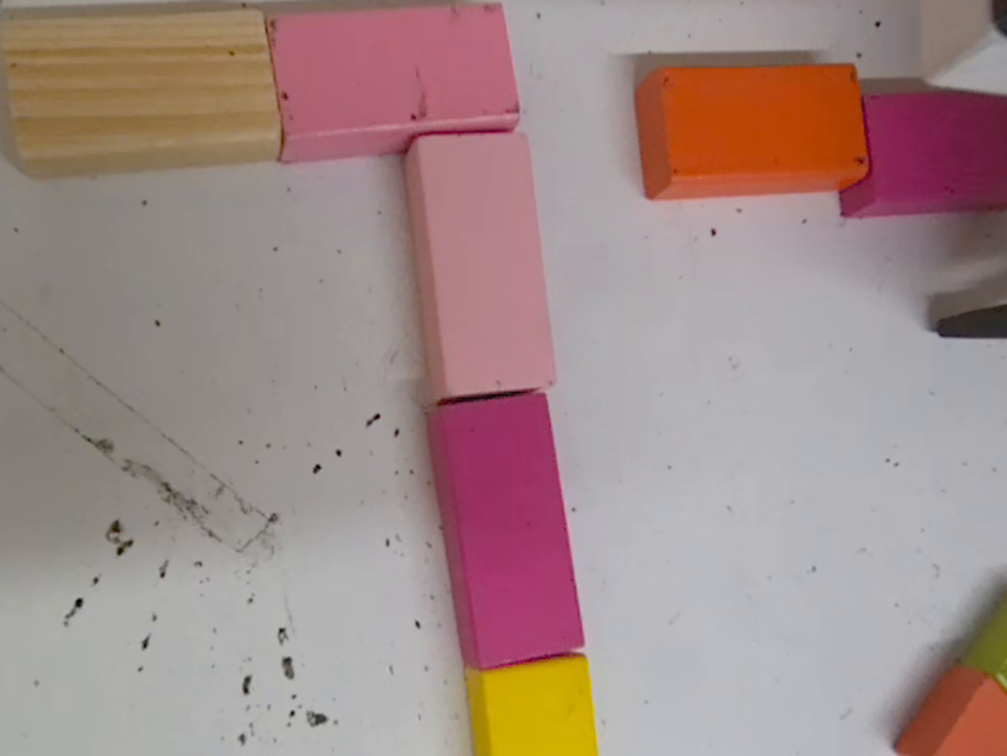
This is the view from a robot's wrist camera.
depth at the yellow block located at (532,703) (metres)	0.236
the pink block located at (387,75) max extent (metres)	0.059
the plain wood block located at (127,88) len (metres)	0.059
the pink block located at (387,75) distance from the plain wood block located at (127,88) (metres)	0.061
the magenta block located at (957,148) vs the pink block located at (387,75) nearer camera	pink block
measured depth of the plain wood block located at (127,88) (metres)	0.220
